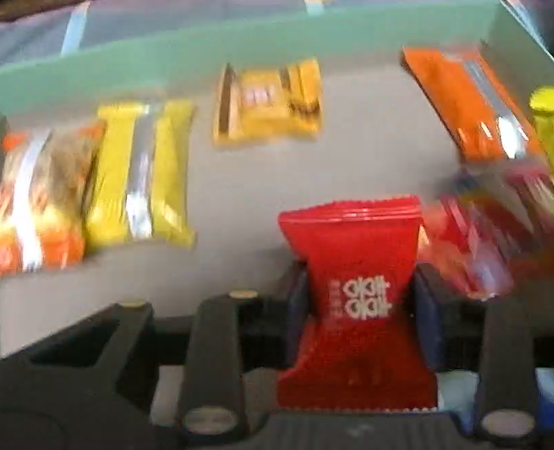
Would you say the point at (x=114, y=205) lies more than 11 cm from where the camera is?
a) No
b) Yes
b
How far into the scene is the red packet at (x=353, y=260), counting from the camera?
a) 20.8 cm
b) 14.7 cm
b
Which one is closer up, the point at (x=59, y=394) or the point at (x=380, y=120)?
a) the point at (x=380, y=120)
b) the point at (x=59, y=394)
b
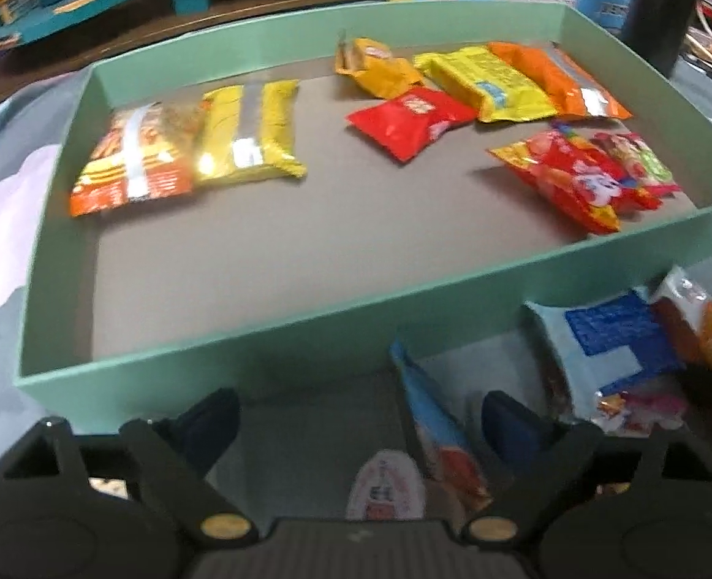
Would you say the mint green box at (x=415, y=291) lies more than 20 cm from where the camera is?
a) Yes
b) No
b
How far into the scene is the point at (x=253, y=85), counting from the camera?
a) 106.7 cm
b) 212.6 cm
c) 26.8 cm
d) 53.5 cm
c
Which one is closer up, the point at (x=23, y=408) or the point at (x=97, y=252)?
a) the point at (x=97, y=252)
b) the point at (x=23, y=408)
b
